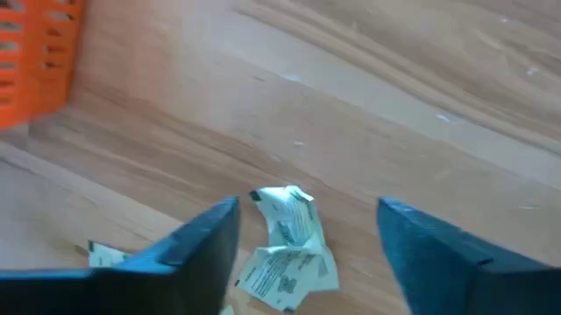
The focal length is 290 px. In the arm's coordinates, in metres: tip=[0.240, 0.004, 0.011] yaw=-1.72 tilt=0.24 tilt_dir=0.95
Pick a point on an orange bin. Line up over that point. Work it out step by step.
Orange bin: at (39, 22)
Spot straight below the gripper: (320, 184)
Gap right in the image ≈ -0.105 m
Gap up in the image ≈ 0.069 m
Image right, in the arm's axes = (cos(yaw), sin(yaw)) = (cos(-1.72), sin(-1.72)) = (-0.149, -0.989)
Image up, in the arm's axes = (-sin(yaw), cos(yaw)) = (0.989, -0.149)
Move = gap right × image right + gap up × image up = -0.105 × (-0.149, -0.989) + 0.069 × (0.989, -0.149) = (0.084, 0.094) m
Target = tip + move = (0.240, 0.004) + (0.084, 0.094) = (0.324, 0.098) m
Length of the move = √(0.084² + 0.094²) = 0.126 m
Lined up before the move (within 0.02 m)? 0.126 ≥ 0.02, so no
